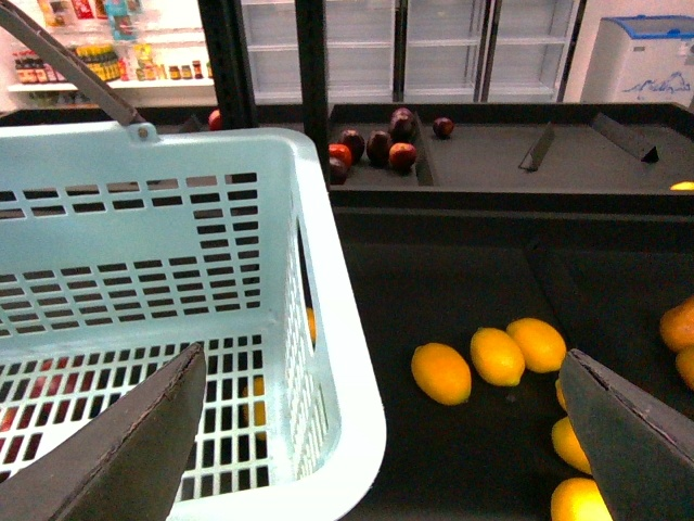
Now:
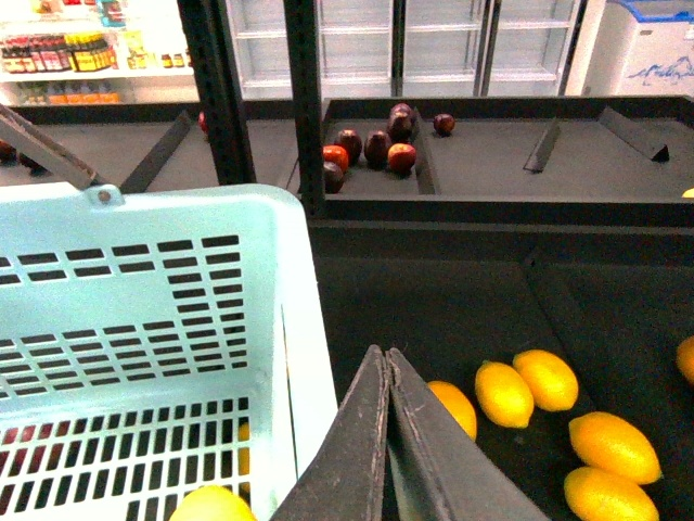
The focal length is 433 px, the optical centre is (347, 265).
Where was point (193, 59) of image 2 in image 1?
[211, 52]
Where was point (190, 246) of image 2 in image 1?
[214, 182]
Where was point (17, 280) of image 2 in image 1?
[63, 211]
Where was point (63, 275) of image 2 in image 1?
[102, 207]
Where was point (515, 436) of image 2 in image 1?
[507, 395]
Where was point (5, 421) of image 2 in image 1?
[39, 355]
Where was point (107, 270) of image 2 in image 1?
[141, 204]
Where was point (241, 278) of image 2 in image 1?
[257, 215]
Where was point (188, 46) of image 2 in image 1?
[206, 40]
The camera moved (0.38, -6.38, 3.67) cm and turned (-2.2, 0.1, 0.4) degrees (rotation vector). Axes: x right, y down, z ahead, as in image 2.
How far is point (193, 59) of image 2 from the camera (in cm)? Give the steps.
Match in image 1: (211, 52)
Lens distortion: small
With the camera's turn undone = (211, 52) rotated by (2.2, -0.1, -0.4) degrees = (206, 32)
Disparity in y = 32 − 59 = -27 px
Pixels from centre = 32 − 265 = -233 px
Depth = (focal length × move down − pixels from centre × move ahead) ÷ disparity = (433 × (-6.38) − (-233) × 3.67) ÷ (-27) = (-2762.54 − (-855.11)) ÷ (-27) = -1907.43 ÷ (-27) = 70.6 cm
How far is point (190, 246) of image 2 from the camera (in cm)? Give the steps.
Match in image 1: (214, 182)
Lens distortion: small
With the camera's turn undone = (214, 182) rotated by (2.2, -0.1, -0.4) degrees = (211, 166)
Disparity in y = 166 − 246 = -80 px
Pixels from centre = 166 − 265 = -99 px
Depth = (focal length × move down − pixels from centre × move ahead) ÷ disparity = (433 × (-6.38) − (-99) × 3.67) ÷ (-80) = (-2762.54 − (-363.33)) ÷ (-80) = -2399.21 ÷ (-80) = 30.0 cm
